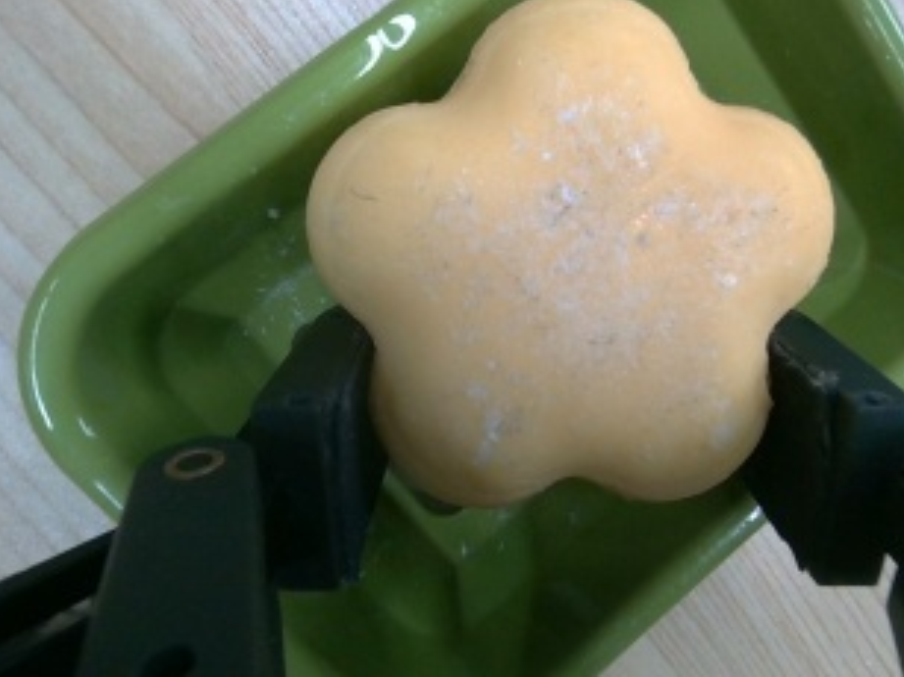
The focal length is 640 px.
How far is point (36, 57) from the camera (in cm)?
10.3
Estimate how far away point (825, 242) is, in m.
0.06
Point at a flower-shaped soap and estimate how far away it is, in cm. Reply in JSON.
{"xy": [569, 219], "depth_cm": 5.5}
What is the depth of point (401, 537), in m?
0.11
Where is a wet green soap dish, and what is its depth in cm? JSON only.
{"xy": [519, 590], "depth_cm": 10.2}
